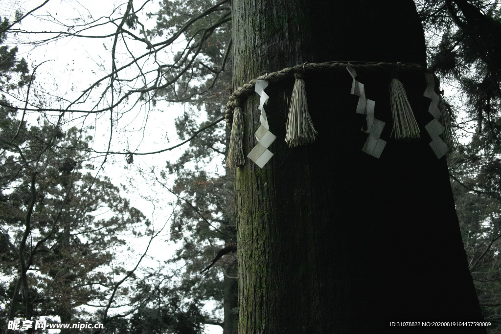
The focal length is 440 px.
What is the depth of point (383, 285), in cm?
198.9
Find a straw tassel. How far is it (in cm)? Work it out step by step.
Position in the image: (299, 117)
Opposite edges: (298, 73), (300, 144)
Size in the image = √((300 - 298)² + (144 - 73)²) = 71 px
Actual size ≈ 35.4 cm
Depth = focal length × actual size / size in the image = 440 × 35.4 / 71 = 219.4 cm
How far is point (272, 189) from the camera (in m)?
2.25
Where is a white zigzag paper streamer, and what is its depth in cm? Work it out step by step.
Position in the image: (372, 122)
Opposite edges: (349, 65), (378, 158)
Size in the image = √((378 - 349)² + (158 - 65)²) = 97 px
Actual size ≈ 48.1 cm
Depth = focal length × actual size / size in the image = 440 × 48.1 / 97 = 218.2 cm
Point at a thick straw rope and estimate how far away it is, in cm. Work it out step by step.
Position in the image: (316, 67)
Opposite edges: (229, 97), (424, 67)
Size in the image = √((424 - 229)² + (97 - 67)²) = 197 px
Actual size ≈ 101.6 cm
Depth = focal length × actual size / size in the image = 440 × 101.6 / 197 = 226.9 cm
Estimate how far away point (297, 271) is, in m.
2.07
